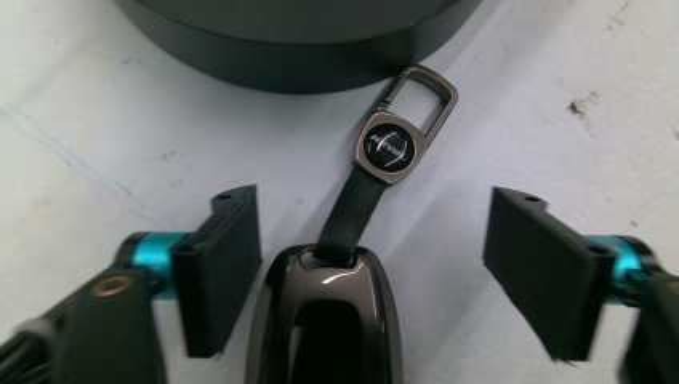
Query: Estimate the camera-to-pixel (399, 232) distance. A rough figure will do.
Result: About 11 centimetres
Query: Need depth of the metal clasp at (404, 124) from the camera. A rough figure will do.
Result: About 11 centimetres
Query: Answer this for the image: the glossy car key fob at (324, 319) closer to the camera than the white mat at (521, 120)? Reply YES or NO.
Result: YES
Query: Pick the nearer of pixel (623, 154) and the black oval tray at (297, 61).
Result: The black oval tray at (297, 61)
